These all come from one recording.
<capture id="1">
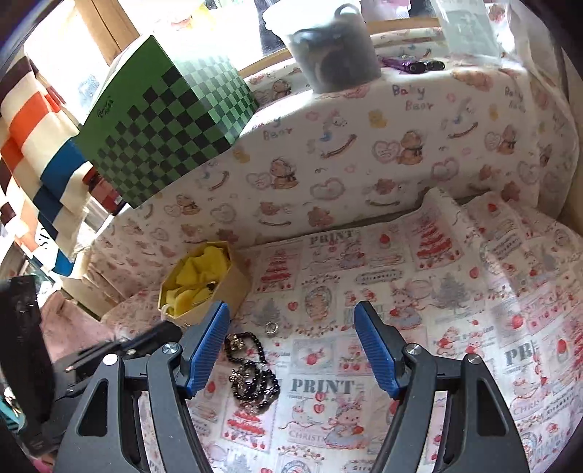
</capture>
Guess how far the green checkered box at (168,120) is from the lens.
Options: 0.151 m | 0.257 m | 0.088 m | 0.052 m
0.151 m
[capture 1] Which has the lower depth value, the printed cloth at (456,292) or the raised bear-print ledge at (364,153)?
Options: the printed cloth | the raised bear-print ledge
the printed cloth
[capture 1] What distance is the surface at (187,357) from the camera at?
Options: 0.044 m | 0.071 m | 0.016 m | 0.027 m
0.071 m
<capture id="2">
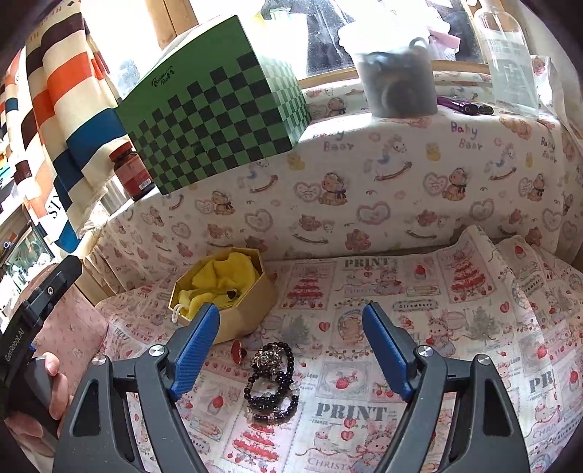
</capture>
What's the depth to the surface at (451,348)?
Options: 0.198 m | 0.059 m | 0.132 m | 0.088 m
0.132 m
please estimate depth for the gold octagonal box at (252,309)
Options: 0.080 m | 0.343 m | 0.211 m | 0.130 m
0.211 m
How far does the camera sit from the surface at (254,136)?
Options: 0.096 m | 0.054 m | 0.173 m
0.173 m
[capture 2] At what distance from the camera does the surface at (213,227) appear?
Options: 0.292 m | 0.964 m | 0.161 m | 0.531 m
0.292 m
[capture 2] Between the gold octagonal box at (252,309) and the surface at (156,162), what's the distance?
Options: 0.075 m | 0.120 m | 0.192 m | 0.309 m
0.192 m
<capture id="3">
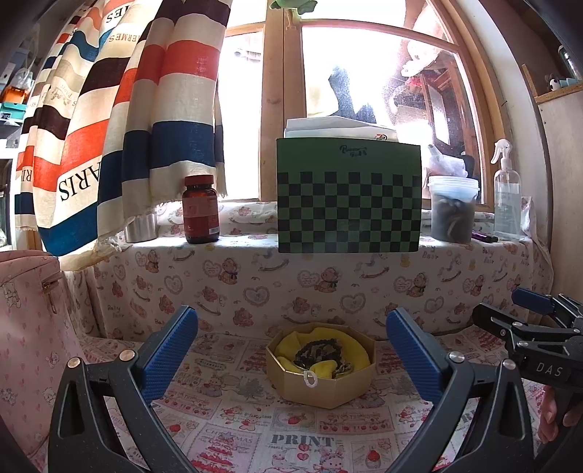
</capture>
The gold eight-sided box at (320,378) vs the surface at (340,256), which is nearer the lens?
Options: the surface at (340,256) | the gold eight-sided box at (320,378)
the gold eight-sided box at (320,378)
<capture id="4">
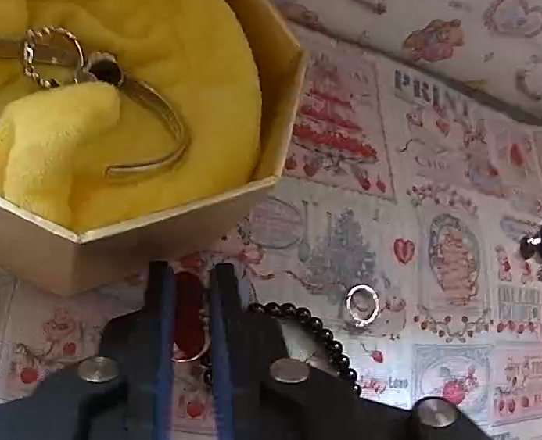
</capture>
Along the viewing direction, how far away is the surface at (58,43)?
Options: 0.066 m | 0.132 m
0.132 m
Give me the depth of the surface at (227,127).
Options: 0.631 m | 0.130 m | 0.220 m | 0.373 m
0.130 m
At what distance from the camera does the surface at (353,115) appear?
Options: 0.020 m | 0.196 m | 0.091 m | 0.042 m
0.196 m
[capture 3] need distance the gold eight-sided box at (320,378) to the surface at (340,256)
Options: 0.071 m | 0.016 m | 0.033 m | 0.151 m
0.151 m
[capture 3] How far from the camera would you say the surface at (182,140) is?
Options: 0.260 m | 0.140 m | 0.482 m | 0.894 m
0.260 m
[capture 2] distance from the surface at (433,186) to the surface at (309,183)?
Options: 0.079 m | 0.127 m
0.127 m
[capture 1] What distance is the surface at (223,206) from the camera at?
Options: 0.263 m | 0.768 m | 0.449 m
0.263 m
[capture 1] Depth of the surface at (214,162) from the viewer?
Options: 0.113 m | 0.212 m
0.212 m
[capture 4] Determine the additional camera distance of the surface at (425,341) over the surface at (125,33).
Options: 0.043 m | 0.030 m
0.030 m
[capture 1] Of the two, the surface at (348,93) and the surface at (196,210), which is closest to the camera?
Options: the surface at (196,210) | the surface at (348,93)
the surface at (348,93)
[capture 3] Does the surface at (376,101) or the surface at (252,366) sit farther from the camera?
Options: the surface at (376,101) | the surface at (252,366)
the surface at (376,101)
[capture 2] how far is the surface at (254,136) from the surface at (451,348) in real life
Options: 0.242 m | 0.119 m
0.242 m
